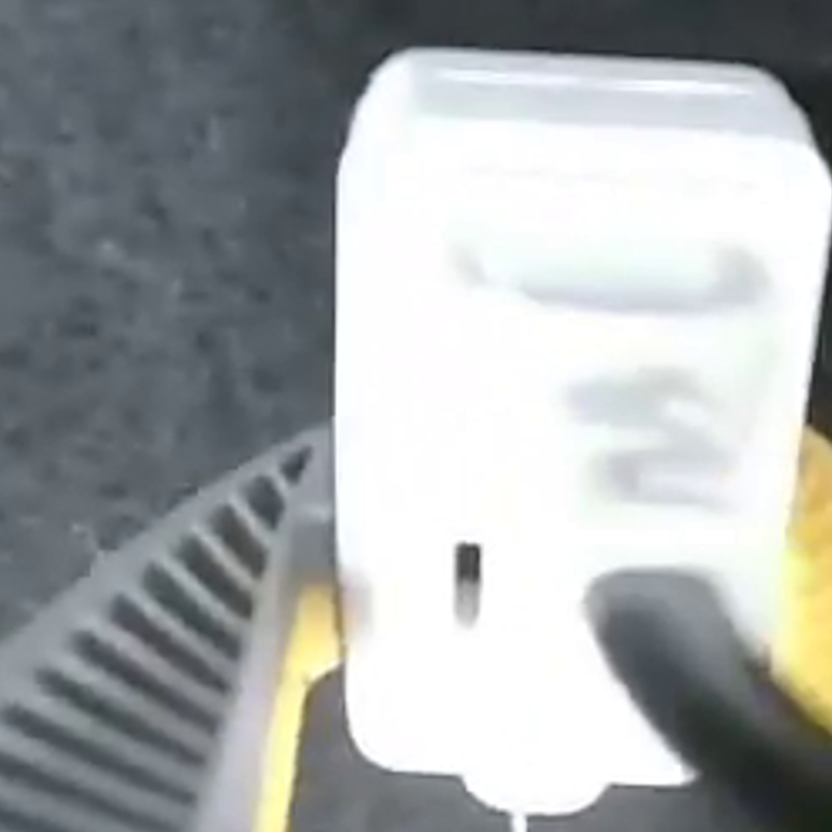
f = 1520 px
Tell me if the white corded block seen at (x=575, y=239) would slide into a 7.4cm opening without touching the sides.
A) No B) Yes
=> B)
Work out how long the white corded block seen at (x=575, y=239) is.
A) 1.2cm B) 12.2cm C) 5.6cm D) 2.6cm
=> C)
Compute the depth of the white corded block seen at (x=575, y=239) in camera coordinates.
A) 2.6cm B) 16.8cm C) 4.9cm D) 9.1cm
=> D)
